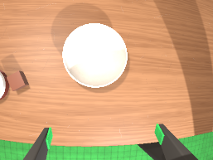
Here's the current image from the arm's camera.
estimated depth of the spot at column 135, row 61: 44.4 centimetres
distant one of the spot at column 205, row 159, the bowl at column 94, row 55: the spot at column 205, row 159
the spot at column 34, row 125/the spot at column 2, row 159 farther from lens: the spot at column 2, row 159
